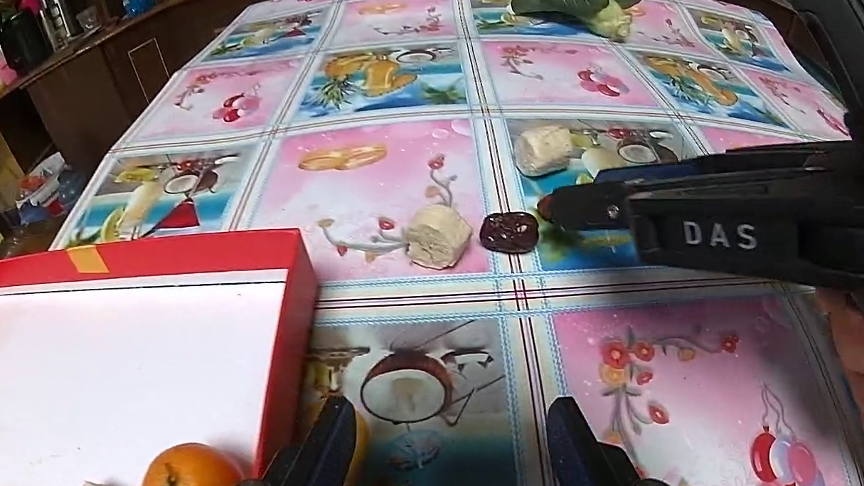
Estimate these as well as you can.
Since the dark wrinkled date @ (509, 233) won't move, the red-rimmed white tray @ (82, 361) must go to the right in the image to meet it.
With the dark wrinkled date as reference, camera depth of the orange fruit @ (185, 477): closer.
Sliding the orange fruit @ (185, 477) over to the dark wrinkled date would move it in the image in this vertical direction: up.
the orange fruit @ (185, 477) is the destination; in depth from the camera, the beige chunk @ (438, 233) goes closer
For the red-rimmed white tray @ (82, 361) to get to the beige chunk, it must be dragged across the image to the right.
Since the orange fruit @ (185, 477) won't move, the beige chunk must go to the left in the image to meet it.
